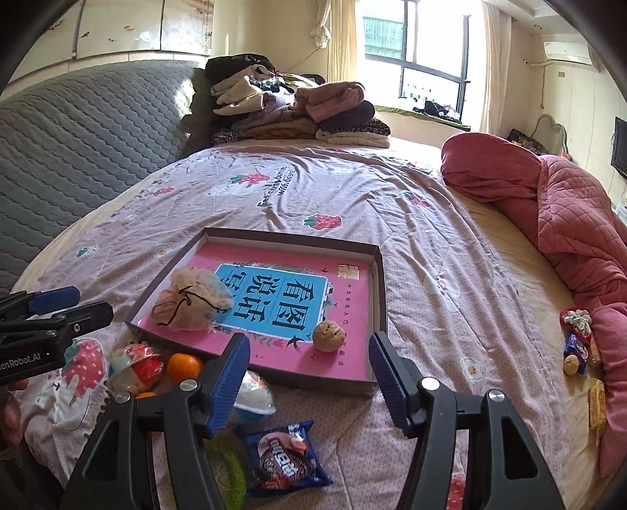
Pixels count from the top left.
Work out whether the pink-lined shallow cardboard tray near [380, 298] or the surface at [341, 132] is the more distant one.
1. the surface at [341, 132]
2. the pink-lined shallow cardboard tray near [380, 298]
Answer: 1
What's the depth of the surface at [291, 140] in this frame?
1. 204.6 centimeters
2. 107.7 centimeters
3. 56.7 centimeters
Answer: 2
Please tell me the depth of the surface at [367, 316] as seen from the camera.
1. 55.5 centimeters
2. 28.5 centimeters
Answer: 2
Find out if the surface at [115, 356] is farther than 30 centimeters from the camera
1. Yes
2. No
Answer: 2
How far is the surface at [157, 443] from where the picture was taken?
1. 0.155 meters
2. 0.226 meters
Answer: 1
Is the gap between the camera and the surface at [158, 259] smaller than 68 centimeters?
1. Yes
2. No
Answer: 1
